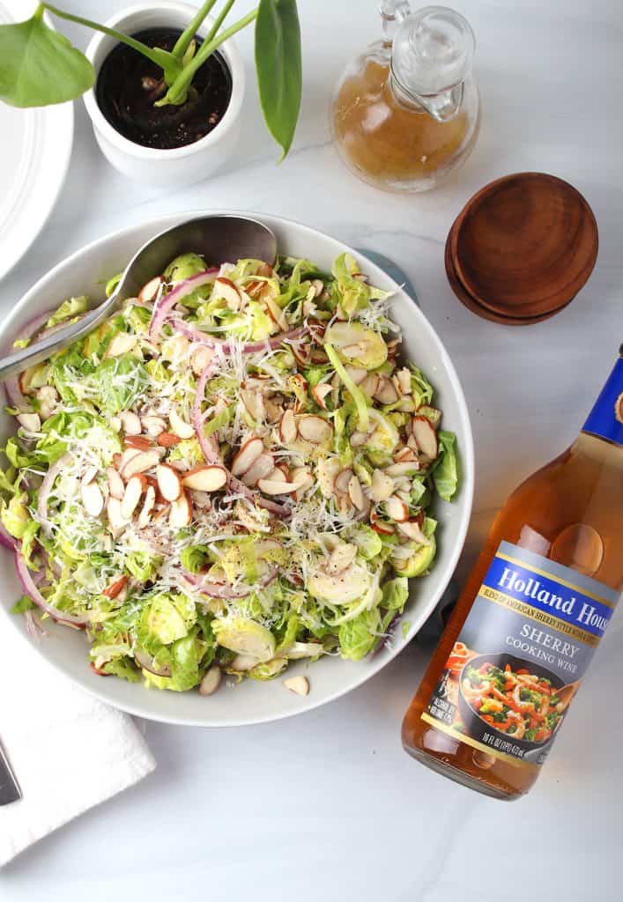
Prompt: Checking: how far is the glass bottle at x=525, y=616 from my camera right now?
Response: 60.5 cm from the camera.

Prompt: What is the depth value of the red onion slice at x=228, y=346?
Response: 60.2 cm from the camera.

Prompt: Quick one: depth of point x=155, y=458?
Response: Maybe 59.6 cm.

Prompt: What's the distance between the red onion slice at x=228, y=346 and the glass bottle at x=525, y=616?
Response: They're about 18.9 cm apart.

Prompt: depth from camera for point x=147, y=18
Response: I'd say 63.5 cm.

